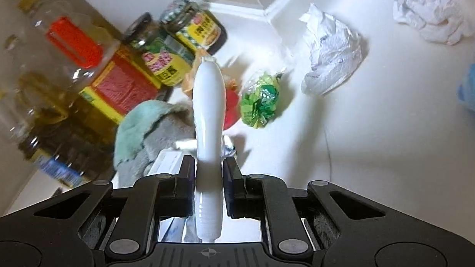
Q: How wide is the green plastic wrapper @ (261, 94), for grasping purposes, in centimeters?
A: about 3.4 centimeters
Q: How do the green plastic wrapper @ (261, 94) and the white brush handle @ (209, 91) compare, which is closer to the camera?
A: the white brush handle
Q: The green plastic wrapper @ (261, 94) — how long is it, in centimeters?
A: about 5.4 centimeters
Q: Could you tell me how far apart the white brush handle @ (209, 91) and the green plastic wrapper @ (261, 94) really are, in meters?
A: about 0.145 meters
